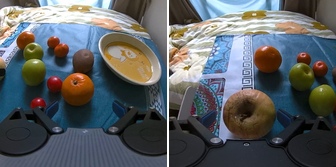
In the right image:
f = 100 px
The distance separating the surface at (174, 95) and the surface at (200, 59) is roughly 27.6 cm.
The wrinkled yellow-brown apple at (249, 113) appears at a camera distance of 12.5 cm.
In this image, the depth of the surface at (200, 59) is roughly 59.9 cm.
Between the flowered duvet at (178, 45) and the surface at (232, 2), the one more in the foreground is the flowered duvet at (178, 45).
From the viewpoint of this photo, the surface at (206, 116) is 11.1 cm away.
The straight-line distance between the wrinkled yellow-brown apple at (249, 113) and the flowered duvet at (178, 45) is 98.1 cm.
